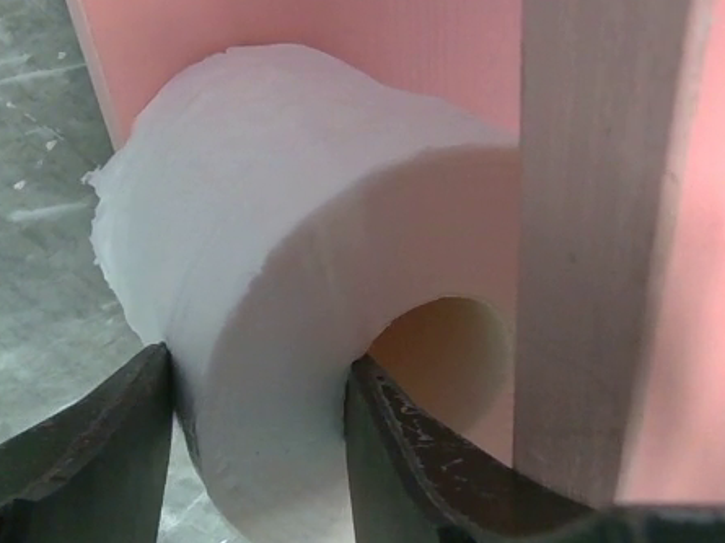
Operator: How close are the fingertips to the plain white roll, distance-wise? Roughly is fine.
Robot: 2 in
